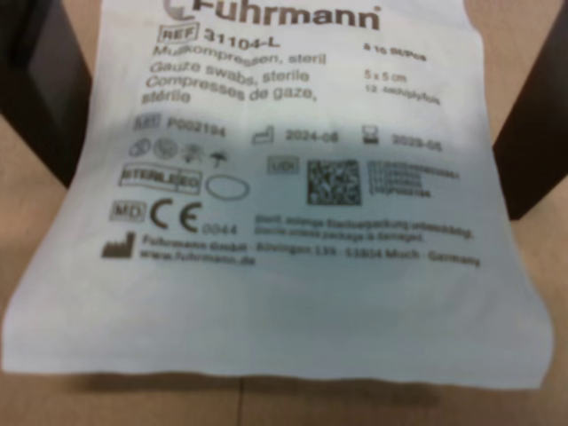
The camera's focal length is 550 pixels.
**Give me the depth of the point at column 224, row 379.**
The depth is 9 cm.

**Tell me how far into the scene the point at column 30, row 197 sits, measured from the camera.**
Close to 11 cm.

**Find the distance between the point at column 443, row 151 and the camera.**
10 cm from the camera.

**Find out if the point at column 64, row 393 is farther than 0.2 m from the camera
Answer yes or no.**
No.

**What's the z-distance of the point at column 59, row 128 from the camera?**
About 10 cm.

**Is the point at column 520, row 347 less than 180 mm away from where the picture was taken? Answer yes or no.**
Yes.

